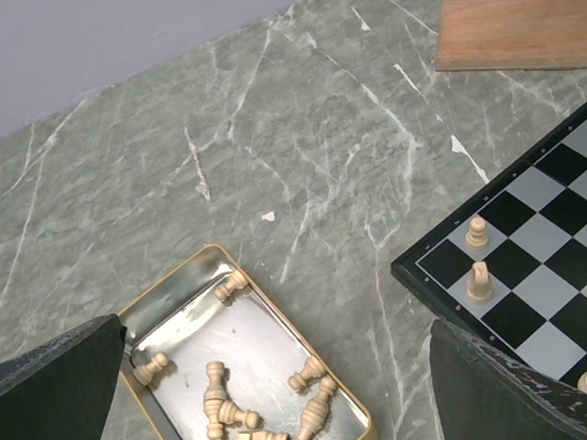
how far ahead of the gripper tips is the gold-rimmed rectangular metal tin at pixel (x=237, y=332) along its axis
15.1 centimeters.
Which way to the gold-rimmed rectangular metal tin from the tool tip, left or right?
Left.
